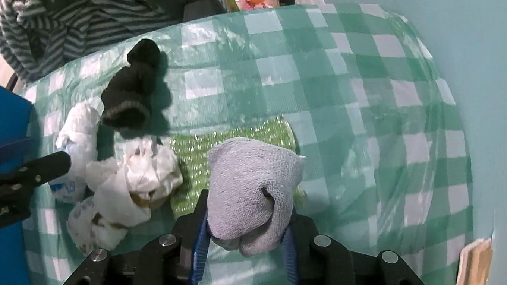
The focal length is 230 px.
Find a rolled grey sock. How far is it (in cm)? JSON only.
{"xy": [251, 193], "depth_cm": 8.5}
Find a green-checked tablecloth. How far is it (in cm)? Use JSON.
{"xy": [385, 130], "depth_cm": 18.5}
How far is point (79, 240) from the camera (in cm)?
15.0
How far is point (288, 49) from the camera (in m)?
0.210
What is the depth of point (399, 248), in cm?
15.8
